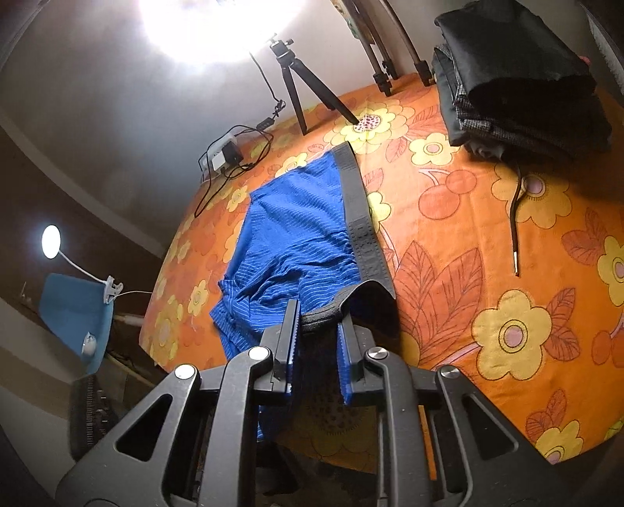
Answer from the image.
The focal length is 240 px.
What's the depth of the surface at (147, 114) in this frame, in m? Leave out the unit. 0.556
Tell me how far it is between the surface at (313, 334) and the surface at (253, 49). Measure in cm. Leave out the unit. 43.7
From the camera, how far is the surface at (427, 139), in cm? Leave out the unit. 27.5
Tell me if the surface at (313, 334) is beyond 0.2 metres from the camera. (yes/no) no
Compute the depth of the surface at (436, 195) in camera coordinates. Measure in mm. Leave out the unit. 230
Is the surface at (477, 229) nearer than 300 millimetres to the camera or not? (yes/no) yes
